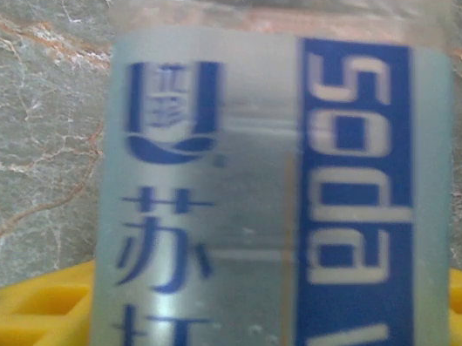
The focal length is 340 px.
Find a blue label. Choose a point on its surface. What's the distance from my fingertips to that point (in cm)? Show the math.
Where the fingertips would meet: pixel (261, 265), depth ~ 9.3 cm
Blue label: pixel (356, 218), depth ~ 4.4 cm
Ahead = object depth - fingertip depth = 4.4 - 9.3 = -4.9 cm
Right of the fingertips ~ 1.2 cm
Down from the fingertips ~ -2.5 cm
Straight-line distance = sqrt(ahead**2 + right**2 + down**2) = sqrt((-4.9)**2 + 1.2**2 + (-2.5)**2) = 5.6 cm
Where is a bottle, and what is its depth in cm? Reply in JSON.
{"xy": [275, 206], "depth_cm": 4.5}
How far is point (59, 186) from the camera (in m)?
0.092
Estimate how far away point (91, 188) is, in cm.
9.3
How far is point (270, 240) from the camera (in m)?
0.044
